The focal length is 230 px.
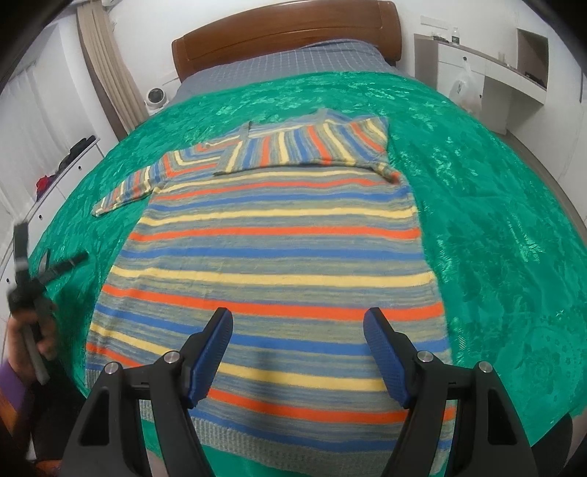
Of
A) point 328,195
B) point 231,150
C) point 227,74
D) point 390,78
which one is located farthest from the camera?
point 227,74

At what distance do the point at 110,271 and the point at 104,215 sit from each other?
0.22 metres

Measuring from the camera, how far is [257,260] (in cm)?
20.1

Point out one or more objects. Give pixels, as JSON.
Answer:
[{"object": "green satin bedspread", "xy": [495, 206]}]

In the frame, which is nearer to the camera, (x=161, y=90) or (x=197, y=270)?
(x=197, y=270)

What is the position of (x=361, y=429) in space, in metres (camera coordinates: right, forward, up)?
(0.043, 0.111, -0.119)

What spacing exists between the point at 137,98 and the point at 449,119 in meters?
2.55

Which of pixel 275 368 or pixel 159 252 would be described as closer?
pixel 275 368

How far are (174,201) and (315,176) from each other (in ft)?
0.65

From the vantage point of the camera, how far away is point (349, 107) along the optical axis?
42.0 centimetres

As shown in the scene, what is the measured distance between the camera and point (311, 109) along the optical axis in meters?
0.43

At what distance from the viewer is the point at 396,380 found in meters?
0.07

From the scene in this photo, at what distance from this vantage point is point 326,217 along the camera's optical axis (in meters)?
0.22

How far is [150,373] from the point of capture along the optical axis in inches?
2.42

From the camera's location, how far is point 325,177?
26.2 centimetres

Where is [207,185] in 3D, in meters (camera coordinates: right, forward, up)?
(-0.126, 0.291, 0.092)

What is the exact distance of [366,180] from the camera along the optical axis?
0.813 ft

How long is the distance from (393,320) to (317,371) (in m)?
0.07
